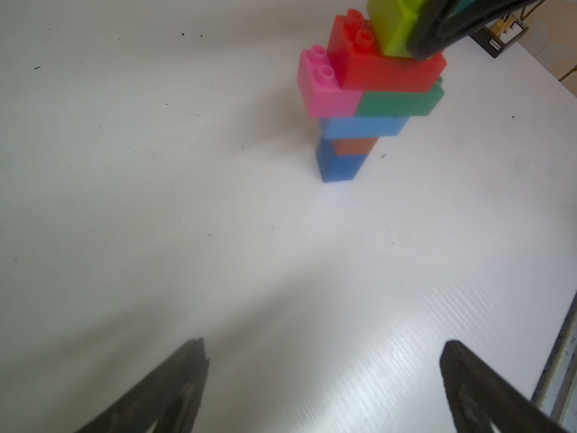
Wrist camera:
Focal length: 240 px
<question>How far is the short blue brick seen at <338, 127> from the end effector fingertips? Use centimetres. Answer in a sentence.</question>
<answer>The distance from the fingertips to the short blue brick seen at <338, 127> is 12.4 centimetres.</answer>
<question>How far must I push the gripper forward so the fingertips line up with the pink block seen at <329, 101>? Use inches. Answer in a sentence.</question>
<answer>The remaining forward travel before the fingers are even with the pink block seen at <329, 101> is 3.6 inches.</answer>
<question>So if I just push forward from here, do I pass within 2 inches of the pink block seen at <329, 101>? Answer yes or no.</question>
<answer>no</answer>
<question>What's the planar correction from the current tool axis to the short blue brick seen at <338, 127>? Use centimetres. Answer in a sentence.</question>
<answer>To line the gripper up with the short blue brick seen at <338, 127> in its own frame, it should move 0.9 centimetres to the right and 6.4 centimetres up.</answer>
